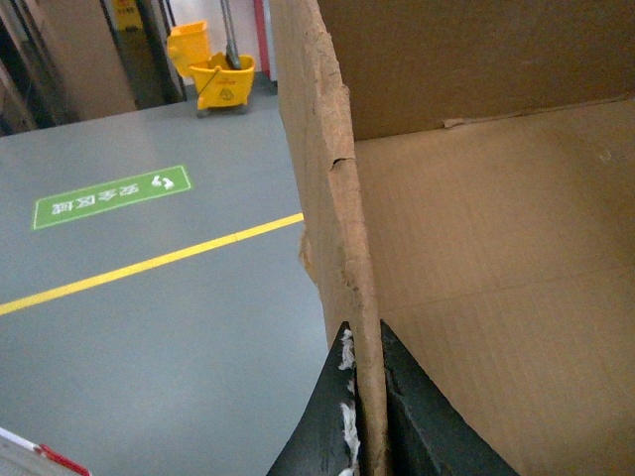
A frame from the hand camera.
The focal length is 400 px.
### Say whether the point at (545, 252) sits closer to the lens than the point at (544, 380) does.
No

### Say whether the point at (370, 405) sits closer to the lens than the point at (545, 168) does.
Yes

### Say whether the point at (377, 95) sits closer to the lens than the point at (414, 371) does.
No

